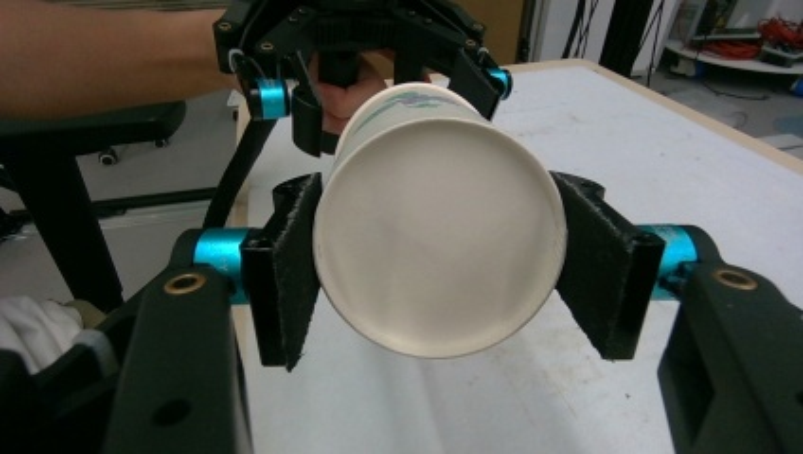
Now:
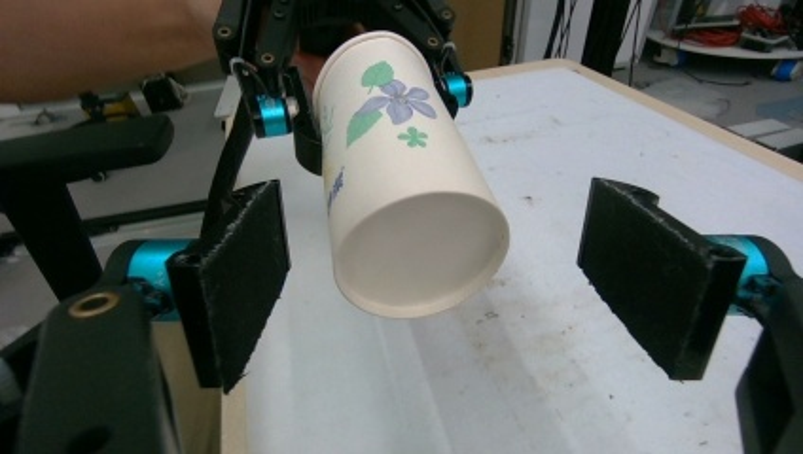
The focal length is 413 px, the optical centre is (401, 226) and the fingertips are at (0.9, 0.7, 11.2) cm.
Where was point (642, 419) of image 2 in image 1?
[659, 420]
